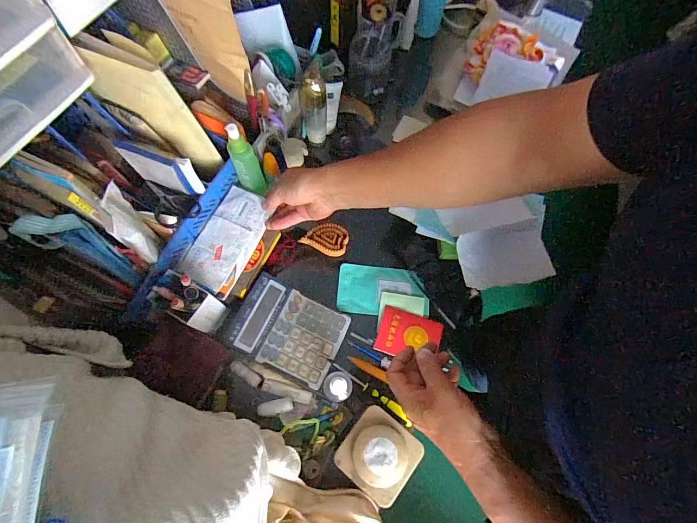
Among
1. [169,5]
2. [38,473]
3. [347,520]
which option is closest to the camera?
[38,473]

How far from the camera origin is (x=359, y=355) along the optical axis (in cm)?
58.5

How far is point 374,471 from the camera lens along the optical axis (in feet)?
1.530

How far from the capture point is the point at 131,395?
38.3cm

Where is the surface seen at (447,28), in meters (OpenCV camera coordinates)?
(0.240, -0.566, 0.861)

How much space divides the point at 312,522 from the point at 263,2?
0.823 metres

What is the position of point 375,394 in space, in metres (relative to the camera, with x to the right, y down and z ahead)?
(0.043, 0.210, 0.553)

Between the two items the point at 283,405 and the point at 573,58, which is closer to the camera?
the point at 283,405

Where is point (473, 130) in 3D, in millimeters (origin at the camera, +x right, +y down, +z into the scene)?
(124, -129, 349)

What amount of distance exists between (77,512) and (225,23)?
55.6 centimetres

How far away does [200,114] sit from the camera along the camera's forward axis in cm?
56.5

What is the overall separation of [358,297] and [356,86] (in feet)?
1.511

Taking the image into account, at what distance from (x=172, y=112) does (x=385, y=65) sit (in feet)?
1.604

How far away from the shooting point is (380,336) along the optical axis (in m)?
0.595

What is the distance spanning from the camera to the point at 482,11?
35.08 inches

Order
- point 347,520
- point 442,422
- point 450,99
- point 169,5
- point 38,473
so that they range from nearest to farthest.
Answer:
1. point 38,473
2. point 442,422
3. point 347,520
4. point 169,5
5. point 450,99

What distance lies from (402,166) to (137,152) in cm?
36.3

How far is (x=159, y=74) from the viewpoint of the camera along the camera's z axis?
39.5 centimetres

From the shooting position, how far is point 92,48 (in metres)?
0.407

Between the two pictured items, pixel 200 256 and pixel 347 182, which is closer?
pixel 347 182

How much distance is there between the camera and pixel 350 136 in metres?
0.738

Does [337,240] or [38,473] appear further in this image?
[337,240]

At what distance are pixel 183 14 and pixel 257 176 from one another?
0.790 feet
